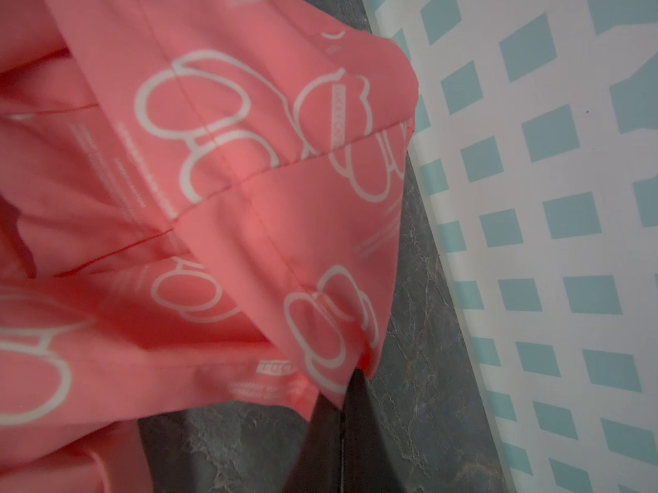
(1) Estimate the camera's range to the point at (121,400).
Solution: The distance between the lens and the point at (121,400) is 8.0 centimetres.
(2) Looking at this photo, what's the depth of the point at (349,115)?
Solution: The point at (349,115) is at a depth of 10.6 centimetres.
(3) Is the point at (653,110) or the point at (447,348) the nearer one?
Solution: Of the point at (653,110) and the point at (447,348), the one in front from the camera's view is the point at (653,110).
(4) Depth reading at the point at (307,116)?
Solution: The camera depth at the point at (307,116) is 9.8 centimetres.
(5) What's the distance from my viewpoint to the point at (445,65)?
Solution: The point at (445,65) appears at a camera distance of 25.0 centimetres.
